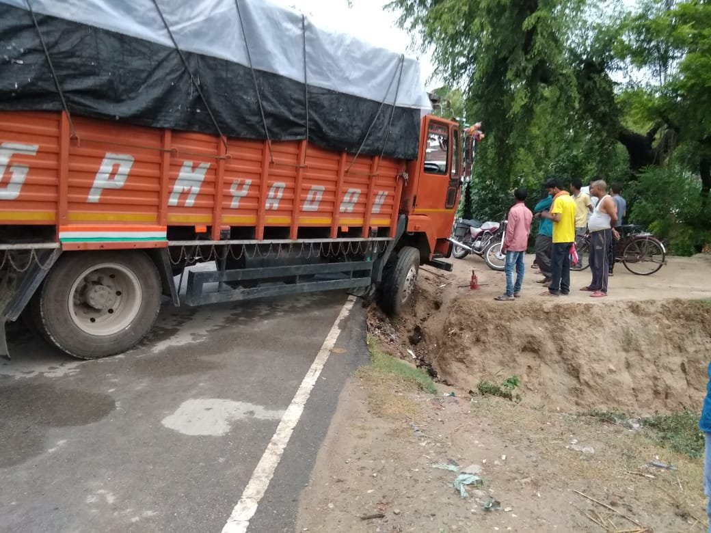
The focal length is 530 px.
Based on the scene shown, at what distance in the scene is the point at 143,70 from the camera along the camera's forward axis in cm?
428

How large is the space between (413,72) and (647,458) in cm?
506

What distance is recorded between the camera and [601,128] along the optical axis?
13.5 m

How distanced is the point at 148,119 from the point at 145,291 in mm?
1548

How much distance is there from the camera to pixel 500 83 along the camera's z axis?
12.3 meters

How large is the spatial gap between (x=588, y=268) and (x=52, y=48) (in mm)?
10319

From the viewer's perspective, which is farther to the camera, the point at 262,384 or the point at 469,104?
the point at 469,104

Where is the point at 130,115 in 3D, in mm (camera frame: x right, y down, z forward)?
(-1783, -1202, 4199)

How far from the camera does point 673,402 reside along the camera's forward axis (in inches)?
281

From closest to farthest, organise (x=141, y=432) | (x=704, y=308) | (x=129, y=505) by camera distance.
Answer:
(x=129, y=505)
(x=141, y=432)
(x=704, y=308)

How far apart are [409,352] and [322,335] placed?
1.74 meters

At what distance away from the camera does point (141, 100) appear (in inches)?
168

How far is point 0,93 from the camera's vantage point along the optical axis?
354cm

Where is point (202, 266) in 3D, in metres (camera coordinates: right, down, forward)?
(-1.87, 0.00, 6.45)

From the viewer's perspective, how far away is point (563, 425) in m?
4.41

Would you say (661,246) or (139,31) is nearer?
(139,31)

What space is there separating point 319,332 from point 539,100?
8.71 metres

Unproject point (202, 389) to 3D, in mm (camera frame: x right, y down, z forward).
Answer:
(-1204, 968, 4148)

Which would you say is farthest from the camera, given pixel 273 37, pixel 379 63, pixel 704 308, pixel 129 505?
pixel 704 308

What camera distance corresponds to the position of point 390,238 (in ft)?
23.8

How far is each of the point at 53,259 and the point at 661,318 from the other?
25.1 ft

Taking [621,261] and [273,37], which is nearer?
[273,37]

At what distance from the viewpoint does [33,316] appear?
4285 millimetres
